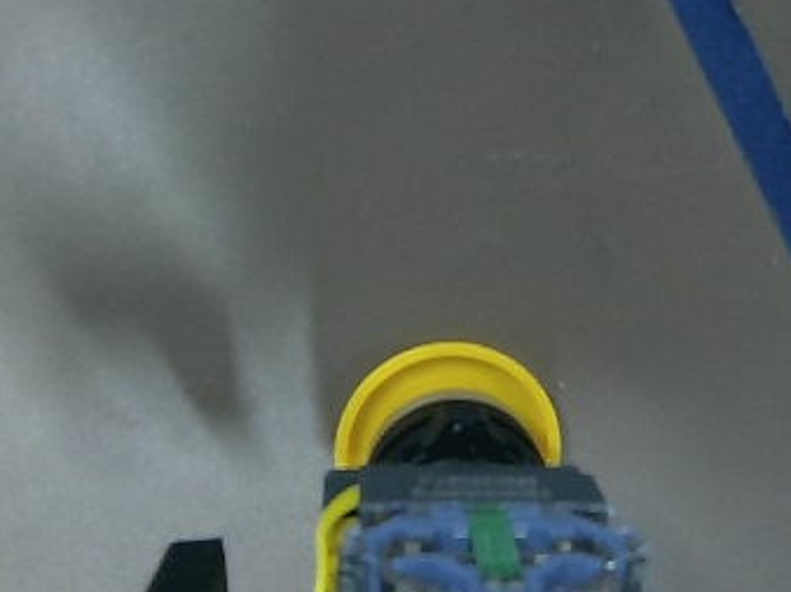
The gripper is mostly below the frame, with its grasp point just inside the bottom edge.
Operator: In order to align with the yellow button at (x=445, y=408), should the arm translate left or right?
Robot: Left.
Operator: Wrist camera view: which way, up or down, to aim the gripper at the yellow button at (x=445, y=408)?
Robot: Up.
